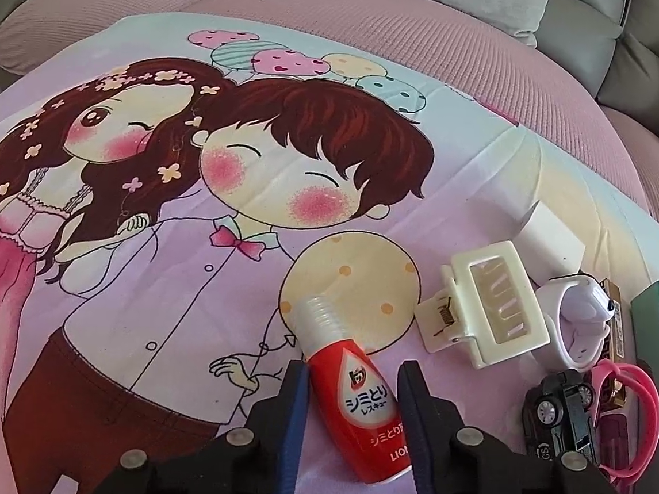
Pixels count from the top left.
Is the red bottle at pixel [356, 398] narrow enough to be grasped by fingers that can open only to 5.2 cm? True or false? True
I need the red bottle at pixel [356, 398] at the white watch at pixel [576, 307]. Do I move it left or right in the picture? Right
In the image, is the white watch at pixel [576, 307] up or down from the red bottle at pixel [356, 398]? Up
